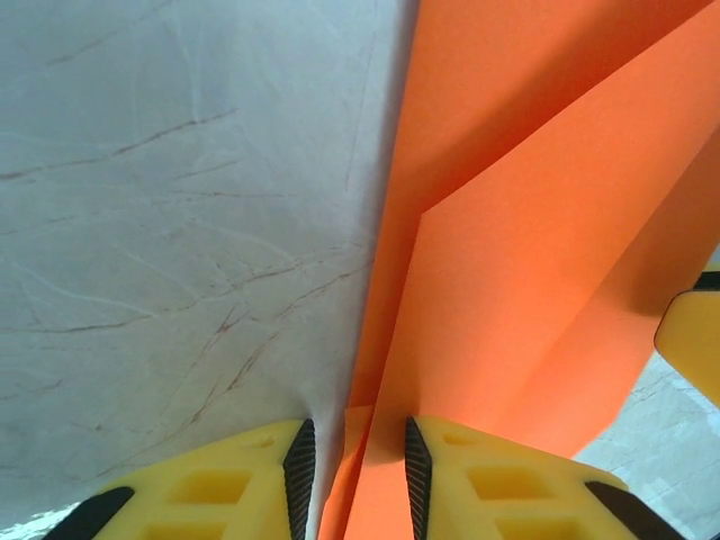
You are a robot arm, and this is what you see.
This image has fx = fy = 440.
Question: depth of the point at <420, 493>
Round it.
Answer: around 0.08 m

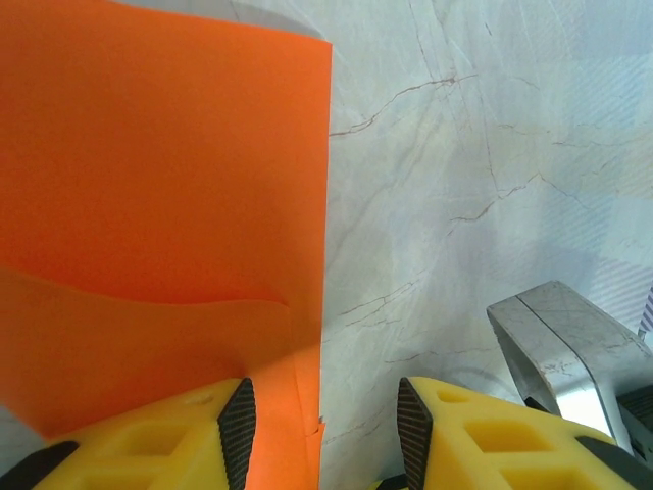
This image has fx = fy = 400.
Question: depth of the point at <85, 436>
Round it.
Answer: around 0.06 m

